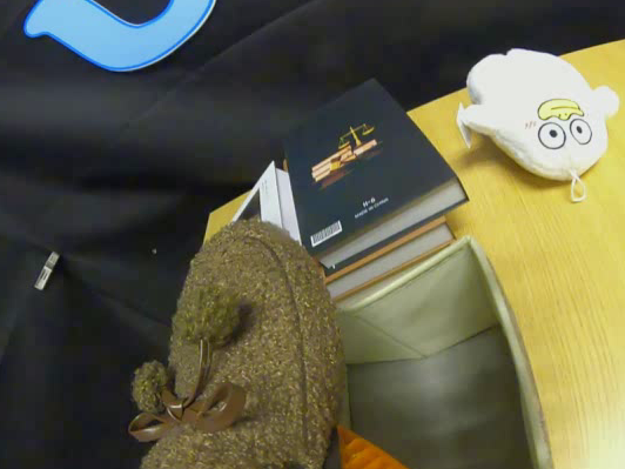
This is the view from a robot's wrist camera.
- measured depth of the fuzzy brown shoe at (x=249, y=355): 13.8 centimeters
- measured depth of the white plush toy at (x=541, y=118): 33.4 centimeters
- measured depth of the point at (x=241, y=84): 67.5 centimeters
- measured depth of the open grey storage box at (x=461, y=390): 31.0 centimeters
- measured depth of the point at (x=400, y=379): 35.7 centimeters
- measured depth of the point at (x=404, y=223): 36.3 centimeters
